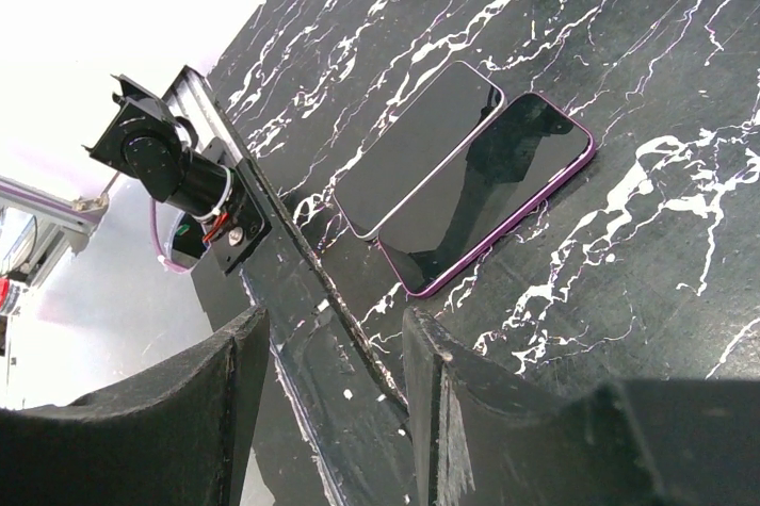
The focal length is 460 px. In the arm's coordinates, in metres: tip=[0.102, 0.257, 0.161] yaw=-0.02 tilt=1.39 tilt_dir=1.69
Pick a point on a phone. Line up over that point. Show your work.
Phone: at (534, 146)
Spot straight below the gripper: (511, 387)
Offset right in the image ≈ 0.043 m
Offset up in the image ≈ 0.140 m
Image right, in the arm's axes = (cos(yaw), sin(yaw)) = (cos(-0.02), sin(-0.02)) = (1.000, -0.020)
Image up, in the arm's axes = (-sin(yaw), cos(yaw)) = (0.020, 1.000)
Move = offset right × image right + offset up × image up = 0.043 × (1.000, -0.020) + 0.140 × (0.020, 1.000) = (0.046, 0.139) m
Goal = tip + move = (0.102, 0.257) + (0.046, 0.139) = (0.148, 0.396) m
Distance to move = √(0.046² + 0.139²) = 0.146 m
Lined up to begin with (within 0.02 m)? 0.146 ≥ 0.02, so no
